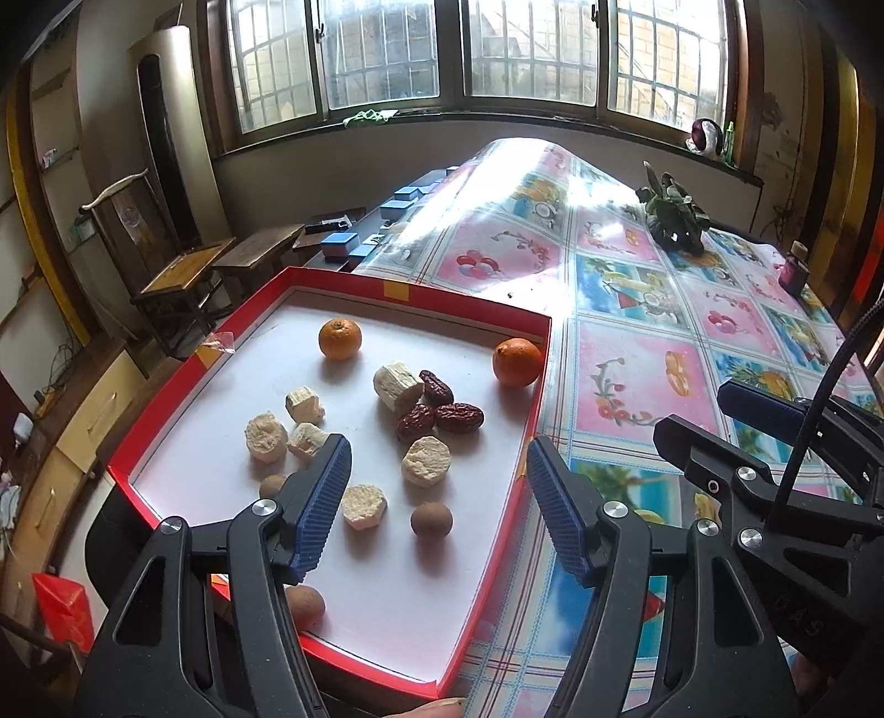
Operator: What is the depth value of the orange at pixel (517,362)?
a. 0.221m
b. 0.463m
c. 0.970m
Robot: a
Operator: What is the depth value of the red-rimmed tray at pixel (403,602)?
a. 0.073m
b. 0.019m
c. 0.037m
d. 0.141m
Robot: d
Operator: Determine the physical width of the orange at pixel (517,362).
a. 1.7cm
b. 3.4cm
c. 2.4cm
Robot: b
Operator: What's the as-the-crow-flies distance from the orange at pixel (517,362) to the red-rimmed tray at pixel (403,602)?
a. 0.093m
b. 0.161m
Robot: b
